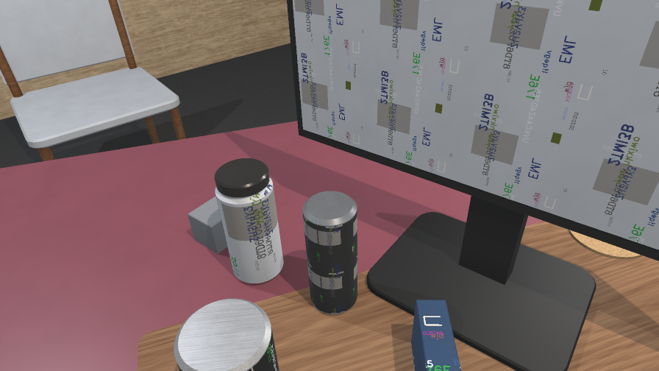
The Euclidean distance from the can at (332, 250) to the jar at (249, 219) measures 9.8 centimetres.
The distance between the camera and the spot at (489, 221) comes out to 46.3 centimetres.
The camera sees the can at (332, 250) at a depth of 42.1 centimetres.
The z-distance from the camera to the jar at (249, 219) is 45.9 centimetres.
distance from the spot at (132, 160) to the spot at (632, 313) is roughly 75.5 centimetres
